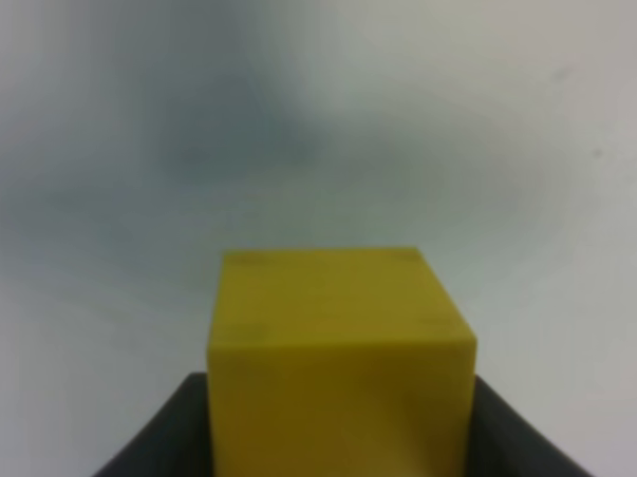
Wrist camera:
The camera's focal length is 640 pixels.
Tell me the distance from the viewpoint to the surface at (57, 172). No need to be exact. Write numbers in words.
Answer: seventeen centimetres
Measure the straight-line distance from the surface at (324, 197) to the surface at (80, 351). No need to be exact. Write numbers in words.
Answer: eight centimetres
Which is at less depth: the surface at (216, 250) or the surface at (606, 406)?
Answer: the surface at (216, 250)
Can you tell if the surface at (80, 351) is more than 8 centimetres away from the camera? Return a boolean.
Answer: true
